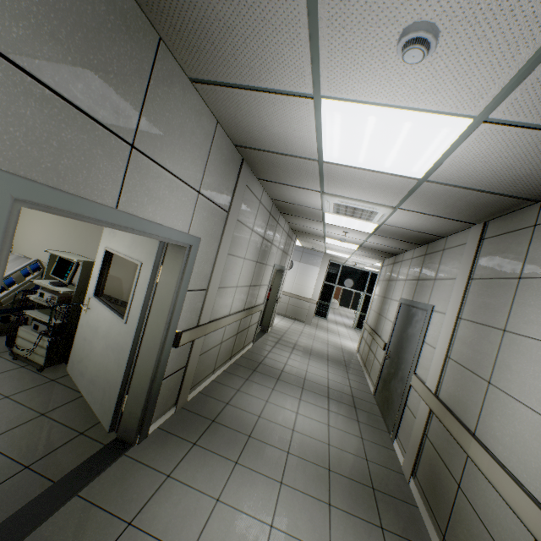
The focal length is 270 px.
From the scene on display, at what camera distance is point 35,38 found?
3.65 ft

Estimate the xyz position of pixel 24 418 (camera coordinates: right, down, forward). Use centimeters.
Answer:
(-243, 147, 267)

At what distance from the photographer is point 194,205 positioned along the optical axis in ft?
8.57

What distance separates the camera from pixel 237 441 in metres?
3.19

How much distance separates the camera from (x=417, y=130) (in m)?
1.89

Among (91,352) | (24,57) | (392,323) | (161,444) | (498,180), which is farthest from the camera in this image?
(392,323)

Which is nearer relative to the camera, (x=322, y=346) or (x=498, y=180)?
(x=498, y=180)

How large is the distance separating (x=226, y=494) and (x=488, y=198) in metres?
3.70

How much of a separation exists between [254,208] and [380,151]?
233cm

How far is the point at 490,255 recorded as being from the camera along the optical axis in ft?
9.70

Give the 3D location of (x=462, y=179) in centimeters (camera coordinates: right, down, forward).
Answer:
(169, -80, 238)

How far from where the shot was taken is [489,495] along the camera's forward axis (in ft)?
6.81

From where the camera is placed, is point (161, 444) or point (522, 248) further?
point (161, 444)

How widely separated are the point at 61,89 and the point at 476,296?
3875 mm

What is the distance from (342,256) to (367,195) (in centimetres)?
818

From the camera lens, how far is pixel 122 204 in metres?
1.77

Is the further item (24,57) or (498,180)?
(498,180)

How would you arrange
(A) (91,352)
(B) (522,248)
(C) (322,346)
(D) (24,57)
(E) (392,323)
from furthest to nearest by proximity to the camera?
(C) (322,346) → (E) (392,323) → (A) (91,352) → (B) (522,248) → (D) (24,57)

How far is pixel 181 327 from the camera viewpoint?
302 centimetres

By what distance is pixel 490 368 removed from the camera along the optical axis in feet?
8.07

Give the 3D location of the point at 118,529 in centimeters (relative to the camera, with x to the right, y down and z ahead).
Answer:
(-108, 185, 193)

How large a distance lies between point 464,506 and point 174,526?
2395 millimetres

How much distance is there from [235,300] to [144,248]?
205 centimetres
